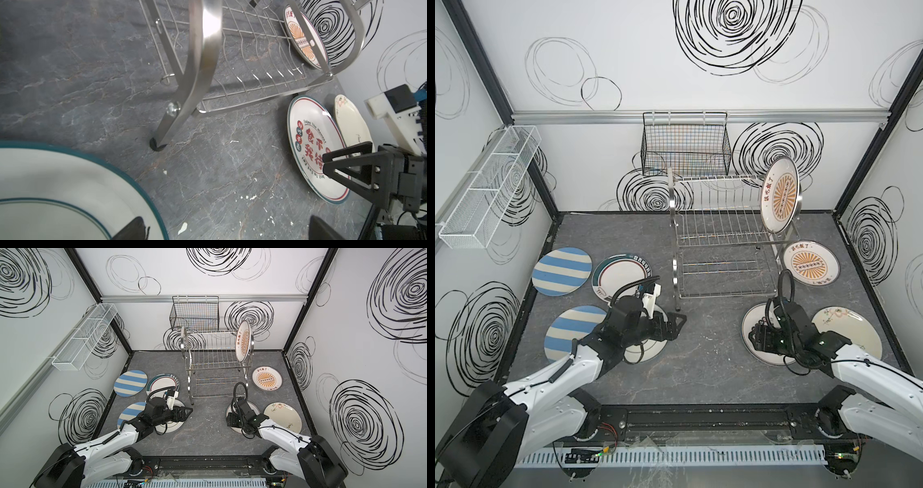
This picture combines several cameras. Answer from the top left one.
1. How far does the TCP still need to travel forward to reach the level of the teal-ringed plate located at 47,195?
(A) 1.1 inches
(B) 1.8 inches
(A) 1.1 inches
